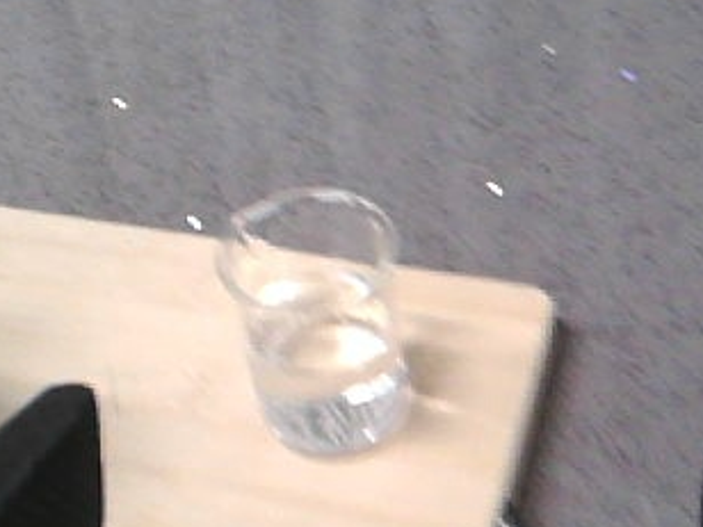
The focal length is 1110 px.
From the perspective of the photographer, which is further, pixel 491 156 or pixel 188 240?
pixel 491 156

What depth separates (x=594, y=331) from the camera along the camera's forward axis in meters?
0.38

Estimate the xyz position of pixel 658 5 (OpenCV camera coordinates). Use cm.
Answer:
(15.2, -12.8, 53.8)

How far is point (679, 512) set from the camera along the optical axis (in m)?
0.32

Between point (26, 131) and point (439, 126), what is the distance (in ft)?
0.61

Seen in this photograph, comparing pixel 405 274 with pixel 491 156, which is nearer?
pixel 405 274

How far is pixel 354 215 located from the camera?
0.32m

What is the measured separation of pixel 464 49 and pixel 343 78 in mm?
61

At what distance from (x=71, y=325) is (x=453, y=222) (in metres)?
0.14

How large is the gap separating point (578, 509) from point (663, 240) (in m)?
0.12

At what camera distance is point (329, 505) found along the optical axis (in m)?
0.31

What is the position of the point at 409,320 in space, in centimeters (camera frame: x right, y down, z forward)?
(1.9, 1.8, 36.3)

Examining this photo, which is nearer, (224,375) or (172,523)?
(172,523)

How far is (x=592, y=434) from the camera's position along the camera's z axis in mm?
343

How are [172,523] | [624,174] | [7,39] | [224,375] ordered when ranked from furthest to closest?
1. [7,39]
2. [624,174]
3. [224,375]
4. [172,523]

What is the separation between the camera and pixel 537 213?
427mm

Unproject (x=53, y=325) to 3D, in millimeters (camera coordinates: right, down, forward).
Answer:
(-98, 20, 382)

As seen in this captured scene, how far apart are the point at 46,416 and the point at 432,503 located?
21.6cm

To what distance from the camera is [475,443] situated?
0.32 meters

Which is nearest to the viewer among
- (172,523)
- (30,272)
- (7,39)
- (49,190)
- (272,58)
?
(172,523)

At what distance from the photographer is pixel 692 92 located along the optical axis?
47.8 cm

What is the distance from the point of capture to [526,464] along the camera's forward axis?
1.093 feet

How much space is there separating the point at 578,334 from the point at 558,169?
0.09 m
